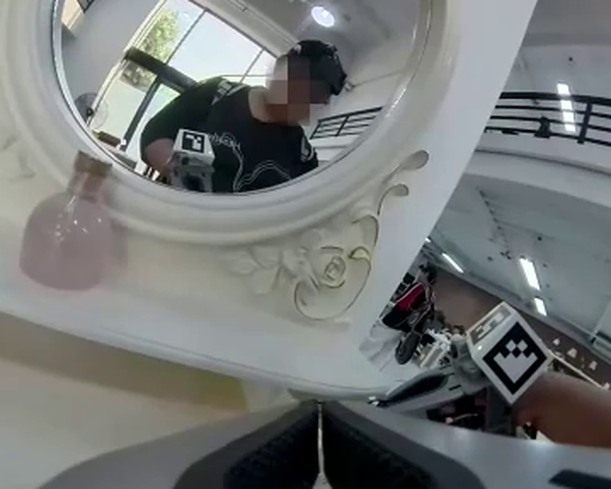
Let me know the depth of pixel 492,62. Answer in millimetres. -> 416mm
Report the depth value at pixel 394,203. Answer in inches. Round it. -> 15in
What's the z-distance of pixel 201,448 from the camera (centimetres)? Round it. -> 6cm
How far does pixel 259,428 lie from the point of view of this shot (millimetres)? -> 76mm
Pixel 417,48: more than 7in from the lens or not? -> yes
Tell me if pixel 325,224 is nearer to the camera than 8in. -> no
